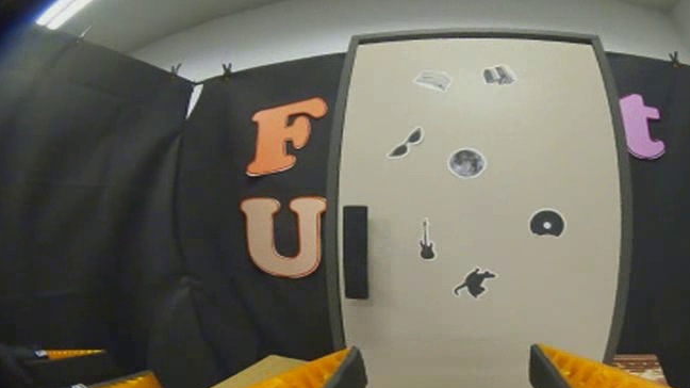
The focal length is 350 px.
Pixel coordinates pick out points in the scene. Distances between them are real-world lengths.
Question: For the log: distance between the point at [179, 129] and the point at [328, 23]? No need to be exact. Use a full sentence.
Answer: The distance separating the point at [179, 129] and the point at [328, 23] is roughly 1078mm.

Question: What's the depth of the cabinet door at [479, 233] in this frame? No need to be exact. Use a full sentence.
Answer: In this image, the depth of the cabinet door at [479, 233] is roughly 400mm.

Question: Of the point at [328, 23] and the door handle at [356, 253], which one is farther from the camera? Use a full sentence.
Answer: Measured from the camera, the farther of the door handle at [356, 253] and the point at [328, 23] is the point at [328, 23].

Question: Depth to the point at [195, 267], please. No need to be exact. Use a full sentence.
Answer: The camera's distance to the point at [195, 267] comes out to 1219mm.

Question: I want to know how far the door handle at [356, 253] is from the cabinet door at [479, 233]. No need to be exact. Use a full sentence.
Answer: The actual distance between the door handle at [356, 253] and the cabinet door at [479, 233] is close to 163mm.

Question: Which has the lower depth value, the point at [179, 129] or the point at [483, 227]? Use a full sentence.
Answer: Depth-wise, of the point at [179, 129] and the point at [483, 227], the nearer is the point at [483, 227].

